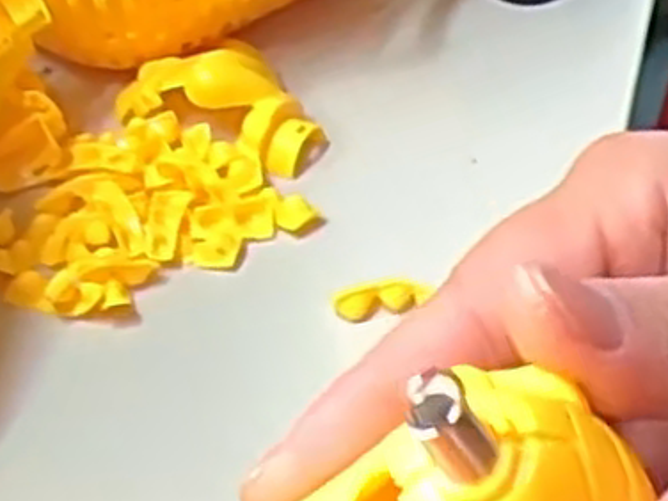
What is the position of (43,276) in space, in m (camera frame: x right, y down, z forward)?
(-0.077, 0.006, 0.334)

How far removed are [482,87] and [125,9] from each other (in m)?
0.124

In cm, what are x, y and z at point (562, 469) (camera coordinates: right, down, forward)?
(2.7, 2.6, 14.7)

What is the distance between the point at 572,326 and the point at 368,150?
0.774ft

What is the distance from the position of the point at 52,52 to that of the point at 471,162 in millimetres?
144

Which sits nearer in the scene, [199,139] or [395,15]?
[199,139]

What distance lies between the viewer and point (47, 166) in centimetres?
36.8

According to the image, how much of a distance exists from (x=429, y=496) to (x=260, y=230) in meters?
0.210

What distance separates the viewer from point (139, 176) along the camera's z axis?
363 mm

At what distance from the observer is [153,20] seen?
1.282 ft

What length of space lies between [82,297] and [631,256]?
17.2cm

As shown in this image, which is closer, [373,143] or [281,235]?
[281,235]

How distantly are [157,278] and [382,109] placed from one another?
0.106 m

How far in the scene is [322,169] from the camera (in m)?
0.378

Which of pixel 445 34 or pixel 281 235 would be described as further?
pixel 445 34

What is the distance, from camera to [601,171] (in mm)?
204

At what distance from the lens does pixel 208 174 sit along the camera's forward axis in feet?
1.182

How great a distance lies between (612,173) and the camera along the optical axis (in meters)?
0.203

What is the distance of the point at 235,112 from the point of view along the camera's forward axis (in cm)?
38.0

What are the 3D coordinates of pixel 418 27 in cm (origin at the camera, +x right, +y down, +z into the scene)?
(3.1, -8.2, 44.2)

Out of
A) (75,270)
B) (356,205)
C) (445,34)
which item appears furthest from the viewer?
(445,34)

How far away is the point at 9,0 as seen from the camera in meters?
0.372

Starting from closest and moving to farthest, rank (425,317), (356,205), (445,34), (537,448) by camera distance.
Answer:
(537,448) → (425,317) → (356,205) → (445,34)
